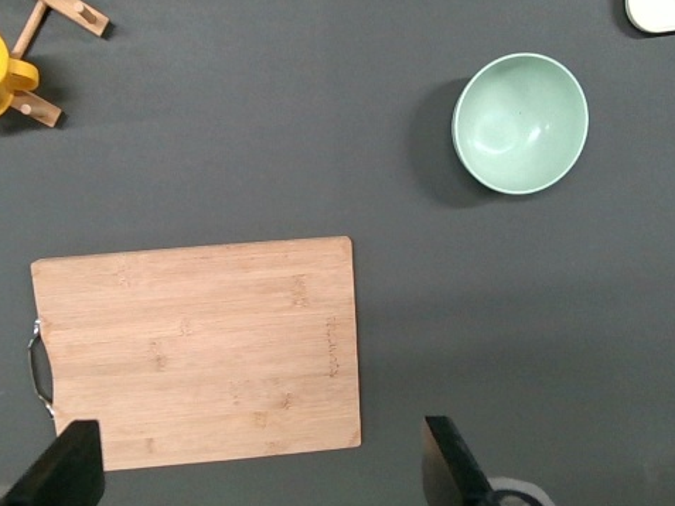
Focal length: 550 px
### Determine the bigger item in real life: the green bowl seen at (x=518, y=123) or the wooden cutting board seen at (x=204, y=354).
the wooden cutting board

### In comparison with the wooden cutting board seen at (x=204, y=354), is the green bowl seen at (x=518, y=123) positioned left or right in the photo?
right

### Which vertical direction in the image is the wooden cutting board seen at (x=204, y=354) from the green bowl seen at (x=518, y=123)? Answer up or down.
down

